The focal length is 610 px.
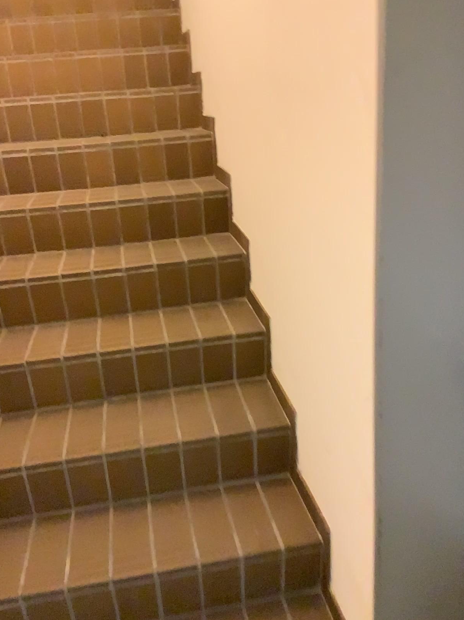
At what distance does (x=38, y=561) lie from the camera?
1549 millimetres

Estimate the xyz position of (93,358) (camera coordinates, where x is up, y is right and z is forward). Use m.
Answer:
(-0.15, -0.42, 1.86)

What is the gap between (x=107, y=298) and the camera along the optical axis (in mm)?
2069

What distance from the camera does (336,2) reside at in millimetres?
1047

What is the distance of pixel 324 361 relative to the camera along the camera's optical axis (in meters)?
1.39

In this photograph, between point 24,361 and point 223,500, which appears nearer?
point 223,500

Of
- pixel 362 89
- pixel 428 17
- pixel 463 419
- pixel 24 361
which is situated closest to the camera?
pixel 428 17

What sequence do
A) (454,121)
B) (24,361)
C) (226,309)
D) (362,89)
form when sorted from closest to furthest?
(454,121) < (362,89) < (24,361) < (226,309)

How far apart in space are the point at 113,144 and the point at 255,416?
1376 mm

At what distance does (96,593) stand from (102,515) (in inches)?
10.1

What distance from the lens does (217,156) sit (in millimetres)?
2457

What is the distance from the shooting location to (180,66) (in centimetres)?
287

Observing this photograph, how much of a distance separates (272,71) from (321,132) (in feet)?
1.34

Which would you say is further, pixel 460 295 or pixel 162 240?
pixel 162 240

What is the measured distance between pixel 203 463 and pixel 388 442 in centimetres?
76

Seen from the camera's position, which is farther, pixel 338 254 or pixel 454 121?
pixel 338 254

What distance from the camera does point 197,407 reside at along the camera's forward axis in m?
1.89

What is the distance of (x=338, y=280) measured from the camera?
1224mm

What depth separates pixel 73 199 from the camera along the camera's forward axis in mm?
2379

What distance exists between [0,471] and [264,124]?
1.18 metres

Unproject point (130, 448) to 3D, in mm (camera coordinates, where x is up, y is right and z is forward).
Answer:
(-380, -277, 1687)

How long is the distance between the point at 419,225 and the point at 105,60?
2.45m

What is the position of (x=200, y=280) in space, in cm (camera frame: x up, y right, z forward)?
(10, -11, 214)
